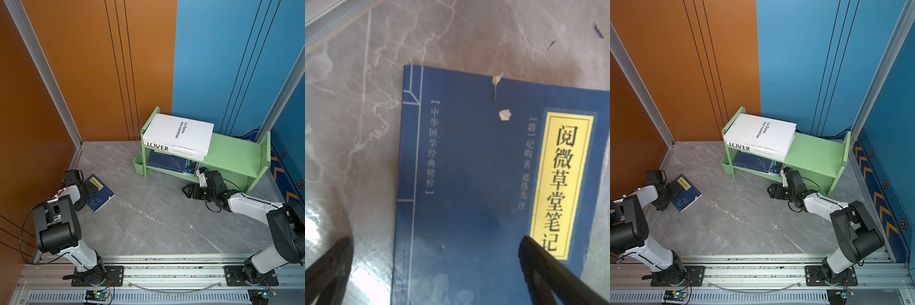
**Question:** Report the horizontal and vertical correction that brings the gripper in line with the yellow label at pixel (563, 179). Reply in plain English.
**Answer:** About 8.3 cm right and 2.2 cm up.

**Question:** How much more must the gripper move forward for its fingers to be level with the yellow label at pixel (563, 179)? Reply in plain English.
**Answer:** Approx. 2.8 cm.

